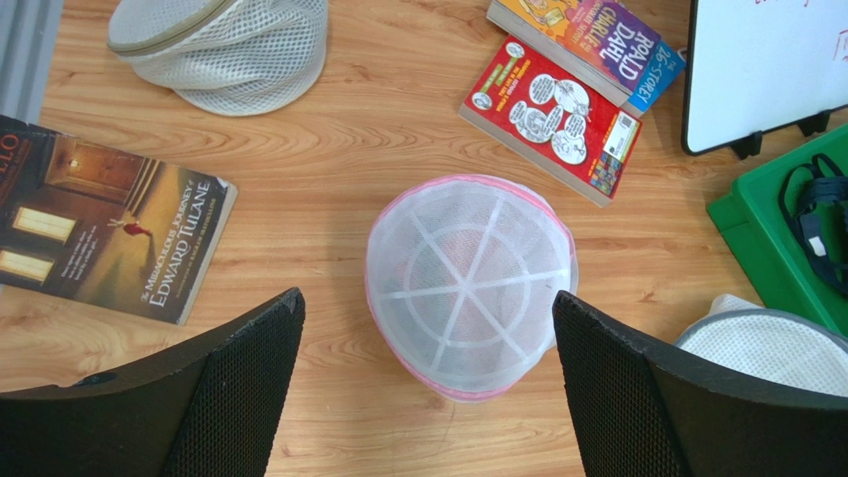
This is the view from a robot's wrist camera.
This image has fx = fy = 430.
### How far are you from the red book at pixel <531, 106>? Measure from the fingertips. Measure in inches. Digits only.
15.7

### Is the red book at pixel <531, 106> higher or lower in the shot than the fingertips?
higher

